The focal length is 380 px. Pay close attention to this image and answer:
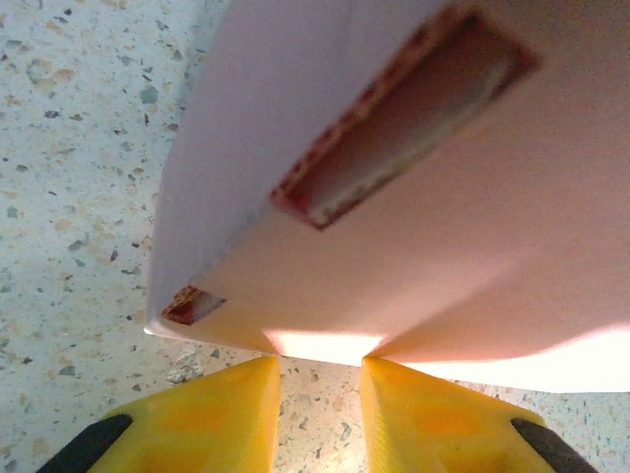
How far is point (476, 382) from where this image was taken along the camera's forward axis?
0.450ft

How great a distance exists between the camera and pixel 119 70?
9.6cm

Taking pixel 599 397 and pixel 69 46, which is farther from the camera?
pixel 599 397

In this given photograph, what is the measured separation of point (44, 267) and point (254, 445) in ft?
0.199

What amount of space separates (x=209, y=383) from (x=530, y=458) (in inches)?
2.17

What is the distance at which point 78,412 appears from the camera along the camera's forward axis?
0.275ft

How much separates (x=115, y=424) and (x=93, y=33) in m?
0.090

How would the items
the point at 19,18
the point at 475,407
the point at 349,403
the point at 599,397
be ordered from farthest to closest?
1. the point at 599,397
2. the point at 349,403
3. the point at 19,18
4. the point at 475,407

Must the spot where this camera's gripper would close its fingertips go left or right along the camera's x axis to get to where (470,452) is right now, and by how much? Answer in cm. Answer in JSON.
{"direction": "right", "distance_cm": 2.2}

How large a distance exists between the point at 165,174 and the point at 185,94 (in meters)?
0.025

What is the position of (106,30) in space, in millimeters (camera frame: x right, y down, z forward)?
(-53, -52, 96)

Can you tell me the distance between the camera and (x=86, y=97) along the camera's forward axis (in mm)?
92

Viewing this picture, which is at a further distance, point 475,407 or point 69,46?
point 69,46

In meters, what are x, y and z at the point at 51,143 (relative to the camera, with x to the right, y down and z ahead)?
(-0.061, -0.021, 0.087)

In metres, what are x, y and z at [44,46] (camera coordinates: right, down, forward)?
(-0.063, -0.044, 0.089)

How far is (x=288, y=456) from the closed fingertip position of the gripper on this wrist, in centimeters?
3.0

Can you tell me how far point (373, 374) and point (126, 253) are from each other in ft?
0.210

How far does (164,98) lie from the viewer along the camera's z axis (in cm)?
10.0

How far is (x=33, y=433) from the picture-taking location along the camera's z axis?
8.0 centimetres

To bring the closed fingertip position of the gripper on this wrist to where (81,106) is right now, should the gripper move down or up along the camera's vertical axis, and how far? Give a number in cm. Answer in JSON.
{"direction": "up", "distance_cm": 6.5}

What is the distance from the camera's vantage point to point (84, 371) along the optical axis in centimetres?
8.5

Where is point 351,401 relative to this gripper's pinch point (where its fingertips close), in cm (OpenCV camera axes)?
(1.0, 1.6, 2.3)

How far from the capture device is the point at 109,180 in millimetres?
92

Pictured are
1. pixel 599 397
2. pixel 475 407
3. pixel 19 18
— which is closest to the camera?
pixel 475 407

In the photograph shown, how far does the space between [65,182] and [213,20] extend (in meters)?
0.061

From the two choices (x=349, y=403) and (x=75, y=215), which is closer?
(x=75, y=215)

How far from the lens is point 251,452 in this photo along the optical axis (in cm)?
6.1
